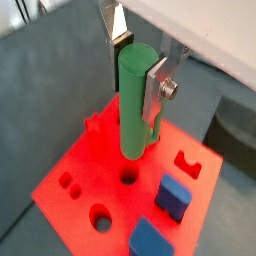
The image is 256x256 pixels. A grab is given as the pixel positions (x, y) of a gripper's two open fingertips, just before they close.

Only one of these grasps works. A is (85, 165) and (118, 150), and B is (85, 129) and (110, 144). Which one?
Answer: B

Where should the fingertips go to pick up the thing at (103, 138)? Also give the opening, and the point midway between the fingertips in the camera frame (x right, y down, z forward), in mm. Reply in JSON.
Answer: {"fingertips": [[82, 143], [112, 131]], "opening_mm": 55, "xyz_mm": [-48, 11, 275]}

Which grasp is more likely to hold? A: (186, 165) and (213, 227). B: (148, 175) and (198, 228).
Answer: B

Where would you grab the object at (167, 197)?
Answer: [[154, 217], [186, 184]]

